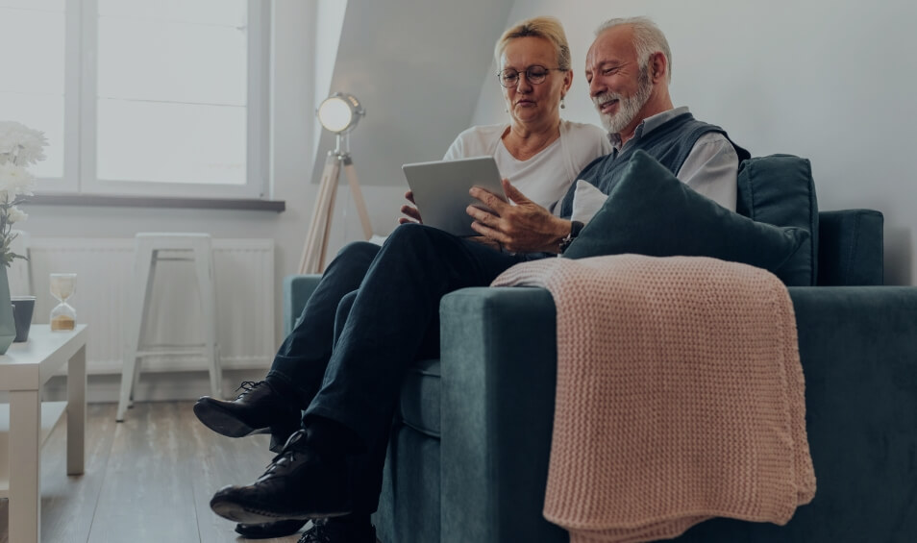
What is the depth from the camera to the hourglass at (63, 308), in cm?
254.3
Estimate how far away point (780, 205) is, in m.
1.615
